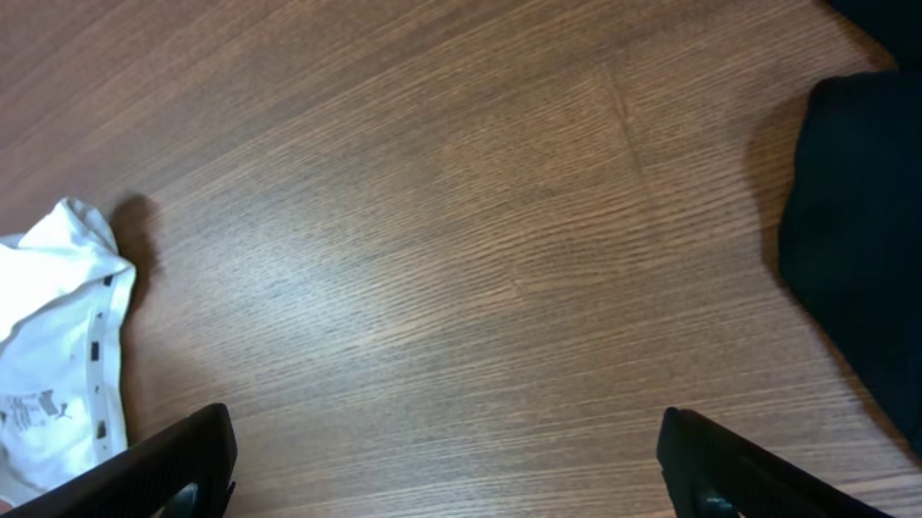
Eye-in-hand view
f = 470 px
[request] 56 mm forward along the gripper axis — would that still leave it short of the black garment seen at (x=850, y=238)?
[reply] Yep.
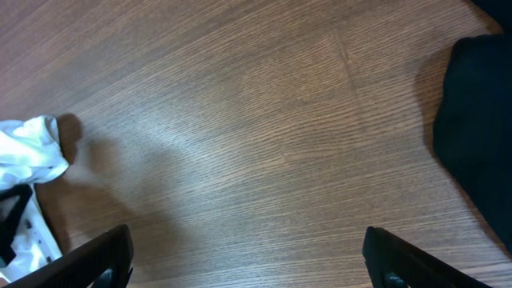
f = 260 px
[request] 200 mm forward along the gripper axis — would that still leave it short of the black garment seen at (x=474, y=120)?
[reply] Nope.
